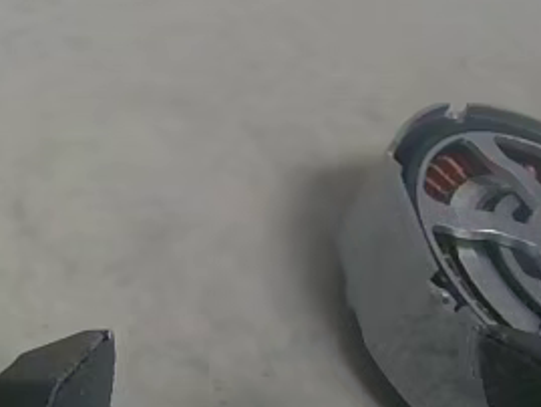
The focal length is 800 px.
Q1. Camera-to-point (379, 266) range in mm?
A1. 155 mm

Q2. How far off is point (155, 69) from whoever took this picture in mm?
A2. 203 mm

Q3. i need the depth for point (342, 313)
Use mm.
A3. 167 mm

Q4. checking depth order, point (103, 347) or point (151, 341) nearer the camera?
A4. point (103, 347)

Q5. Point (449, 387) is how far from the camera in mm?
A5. 142 mm

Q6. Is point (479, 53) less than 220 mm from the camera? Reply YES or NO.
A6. NO

